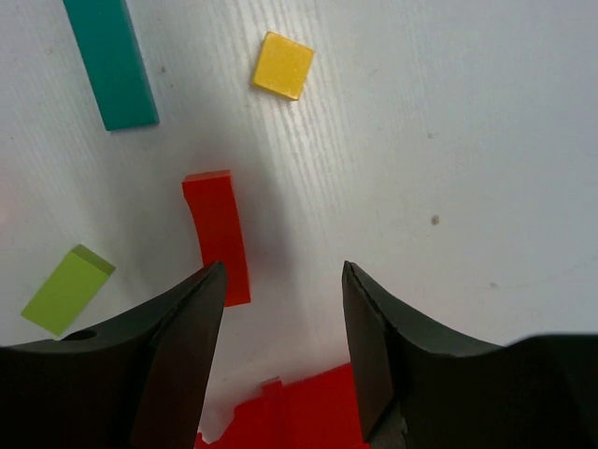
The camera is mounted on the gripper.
For this frame, decide whether the end effector is aligned with the yellow cube to within 2.4 centimetres.
Answer:
no
Determine the axial distance between the fingertips and the red block near (208,192). Give it in cm. Round it. Don't use digits.
Answer:
six centimetres
Is the lime-green block near (76,281) leftwards compared to the claw?
Answer:
yes
Would the gripper still be short of the teal bar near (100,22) after advancing 20 centimetres in the direction it points?
Answer:
no
Project the fingertip-to-yellow cube vector onto the approach axis: how long is it? Give it in cm. Round it. Don't use digits.
Answer:
nine centimetres
How far must the arm move sideways so the gripper is aligned with the teal bar? Give it in cm. Round it. Don't use digits.
Answer:
left by nine centimetres
